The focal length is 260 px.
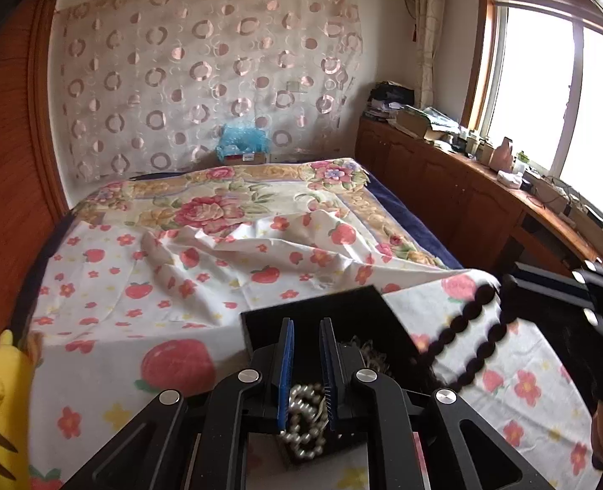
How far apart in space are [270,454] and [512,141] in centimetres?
172.0

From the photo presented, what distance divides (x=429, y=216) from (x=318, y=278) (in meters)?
1.178

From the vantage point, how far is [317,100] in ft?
5.756

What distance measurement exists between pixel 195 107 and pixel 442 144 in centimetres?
165.8

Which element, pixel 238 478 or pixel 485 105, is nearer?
pixel 238 478

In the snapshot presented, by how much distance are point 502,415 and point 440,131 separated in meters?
1.675

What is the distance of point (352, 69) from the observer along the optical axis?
1.664 meters

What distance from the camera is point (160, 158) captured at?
5.310ft

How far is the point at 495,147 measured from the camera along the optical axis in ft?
3.882

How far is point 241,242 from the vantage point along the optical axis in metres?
0.734

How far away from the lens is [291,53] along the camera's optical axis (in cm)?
147.5

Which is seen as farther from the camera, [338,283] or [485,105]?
[485,105]

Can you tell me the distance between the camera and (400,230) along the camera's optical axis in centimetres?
94.3

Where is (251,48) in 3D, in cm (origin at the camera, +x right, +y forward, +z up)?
(-35.0, 138.1, 137.3)

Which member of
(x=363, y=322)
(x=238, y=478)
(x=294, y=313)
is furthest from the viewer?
(x=363, y=322)

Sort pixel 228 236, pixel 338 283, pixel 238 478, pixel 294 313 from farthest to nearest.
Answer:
1. pixel 228 236
2. pixel 338 283
3. pixel 294 313
4. pixel 238 478

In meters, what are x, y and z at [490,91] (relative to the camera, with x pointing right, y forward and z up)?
(1.359, 1.249, 1.156)

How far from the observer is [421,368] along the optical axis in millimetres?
171

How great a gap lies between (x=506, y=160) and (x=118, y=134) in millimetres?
2499

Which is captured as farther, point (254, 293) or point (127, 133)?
point (127, 133)

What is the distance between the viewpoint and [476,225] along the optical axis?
116.6 cm

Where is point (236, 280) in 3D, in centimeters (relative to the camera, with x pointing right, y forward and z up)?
(-17.2, 66.2, -9.1)

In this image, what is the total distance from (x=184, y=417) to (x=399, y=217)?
1079mm
